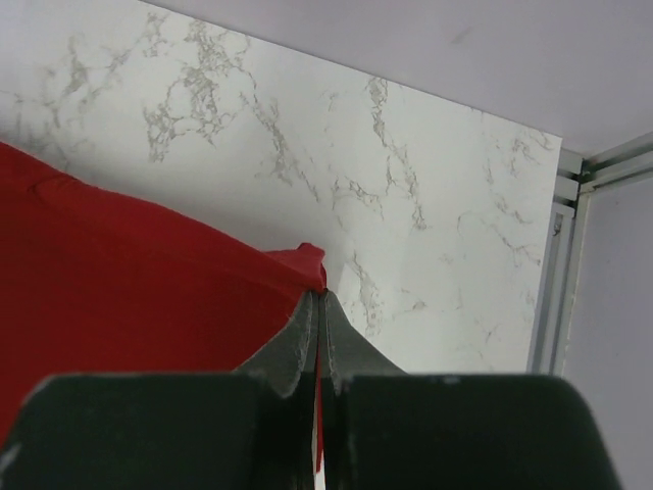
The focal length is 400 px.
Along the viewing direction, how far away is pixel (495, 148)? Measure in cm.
38.6 cm

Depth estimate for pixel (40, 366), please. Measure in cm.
28.0 cm

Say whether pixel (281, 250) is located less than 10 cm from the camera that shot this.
no

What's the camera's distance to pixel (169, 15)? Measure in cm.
35.1 cm

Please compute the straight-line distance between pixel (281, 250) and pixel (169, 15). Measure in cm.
23.2 cm

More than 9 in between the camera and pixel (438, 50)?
yes

